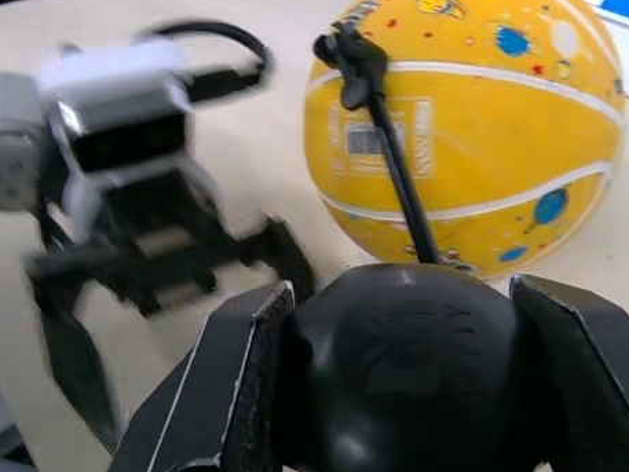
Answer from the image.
Less than 6in from the camera: is that where the surface at (318, 99) is? (Y/N) N
The surface at (347, 423) and the surface at (154, 139): how much farther off is the second one? By about 5.2in.
From this vantage point, how far off is the surface at (394, 417)? The surface at (394, 417) sits about 2.7in away.
Camera-to-surface at (141, 409) range? It's about 2.5in away.
Depth estimate for the surface at (464, 442), please. Estimated at 2.7in.
please estimate depth for the surface at (490, 190) Its depth is about 9.1in.
Distance, the surface at (464, 442) to the surface at (490, 190)? About 7.1in apart.
